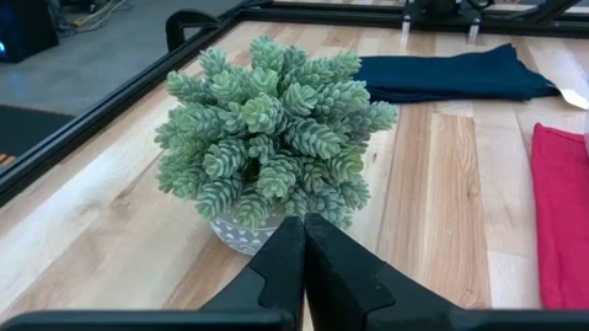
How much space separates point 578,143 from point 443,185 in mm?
154

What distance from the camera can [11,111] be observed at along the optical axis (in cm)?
194.8

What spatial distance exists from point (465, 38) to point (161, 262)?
1.908 ft

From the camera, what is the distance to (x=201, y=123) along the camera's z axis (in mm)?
221

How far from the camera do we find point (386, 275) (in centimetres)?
7.1

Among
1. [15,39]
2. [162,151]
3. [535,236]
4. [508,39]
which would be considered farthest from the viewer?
[15,39]

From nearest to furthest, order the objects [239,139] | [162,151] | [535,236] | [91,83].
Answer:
[239,139]
[535,236]
[162,151]
[91,83]

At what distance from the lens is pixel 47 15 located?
2664 mm

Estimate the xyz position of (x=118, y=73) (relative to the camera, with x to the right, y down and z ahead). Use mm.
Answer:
(-1073, -562, 2339)

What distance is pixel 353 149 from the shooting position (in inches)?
8.94

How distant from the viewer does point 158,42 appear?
273.9 centimetres

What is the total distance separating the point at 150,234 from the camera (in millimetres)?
310

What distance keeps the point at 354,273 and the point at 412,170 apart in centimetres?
32.1

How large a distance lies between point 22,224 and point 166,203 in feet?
0.397

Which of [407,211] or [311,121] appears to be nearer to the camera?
[311,121]

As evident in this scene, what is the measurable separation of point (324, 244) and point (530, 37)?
69.5 centimetres

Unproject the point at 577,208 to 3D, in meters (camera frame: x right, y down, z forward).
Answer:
(0.222, 0.034, 0.330)

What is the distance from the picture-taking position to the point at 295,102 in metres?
0.219

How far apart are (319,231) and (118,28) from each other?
3.424 metres

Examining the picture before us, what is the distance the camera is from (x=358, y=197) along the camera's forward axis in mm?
249

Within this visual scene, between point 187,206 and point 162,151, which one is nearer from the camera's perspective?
point 187,206

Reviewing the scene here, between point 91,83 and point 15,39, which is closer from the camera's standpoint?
point 91,83

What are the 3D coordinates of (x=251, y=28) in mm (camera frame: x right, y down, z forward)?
(-80, -251, 724)
